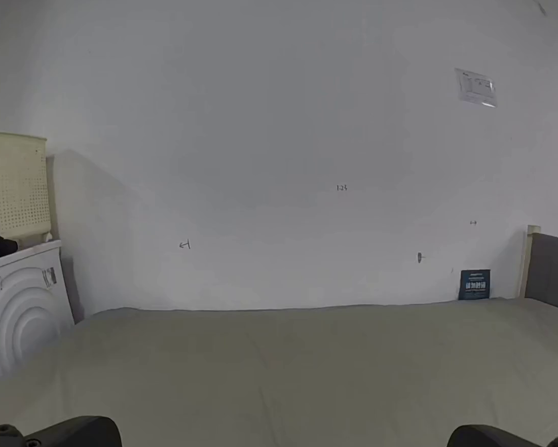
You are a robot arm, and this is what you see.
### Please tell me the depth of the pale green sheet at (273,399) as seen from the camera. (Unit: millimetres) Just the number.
510

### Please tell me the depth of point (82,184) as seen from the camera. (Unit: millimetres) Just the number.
1156

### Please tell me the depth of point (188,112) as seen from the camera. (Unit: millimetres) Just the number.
1116

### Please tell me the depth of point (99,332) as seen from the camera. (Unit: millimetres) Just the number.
870

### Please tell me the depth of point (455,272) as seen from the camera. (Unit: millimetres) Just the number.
1104

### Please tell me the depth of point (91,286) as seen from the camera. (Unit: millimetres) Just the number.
1184

